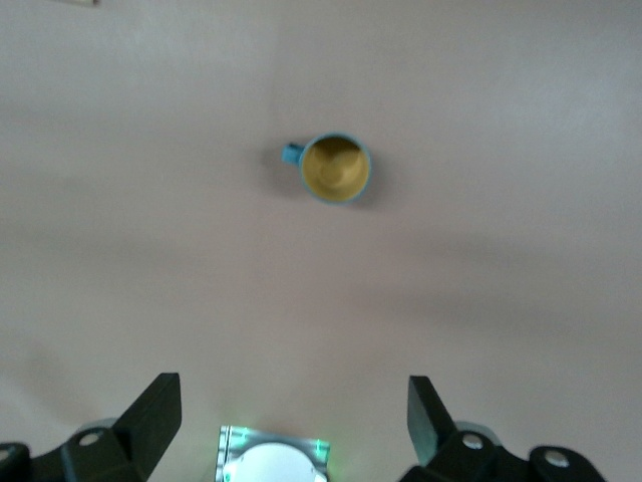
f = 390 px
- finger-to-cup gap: 41.1 cm
